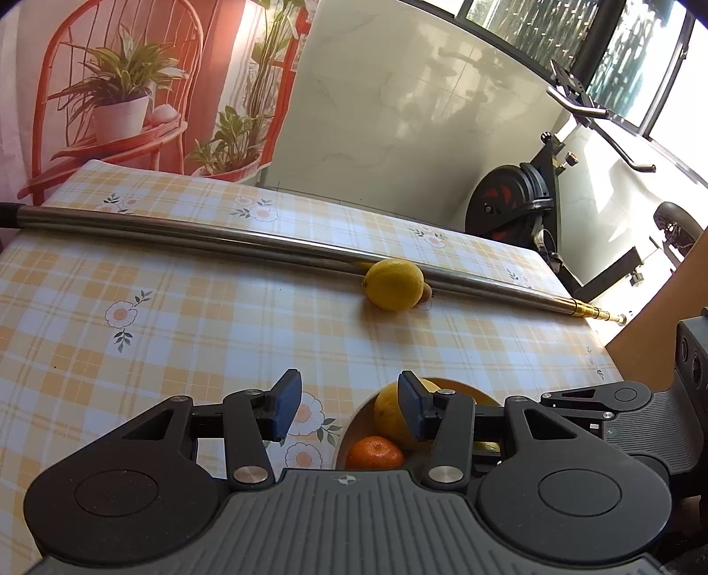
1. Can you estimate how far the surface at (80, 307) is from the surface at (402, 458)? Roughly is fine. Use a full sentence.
A string stretched from the surface at (402, 458) to the surface at (80, 307) would measure 30 cm.
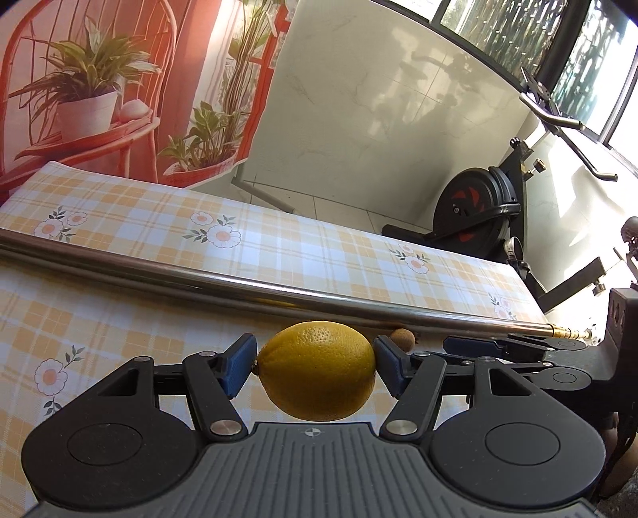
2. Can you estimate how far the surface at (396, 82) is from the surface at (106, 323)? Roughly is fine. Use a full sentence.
A string stretched from the surface at (106, 323) to the surface at (396, 82) would measure 132 cm.
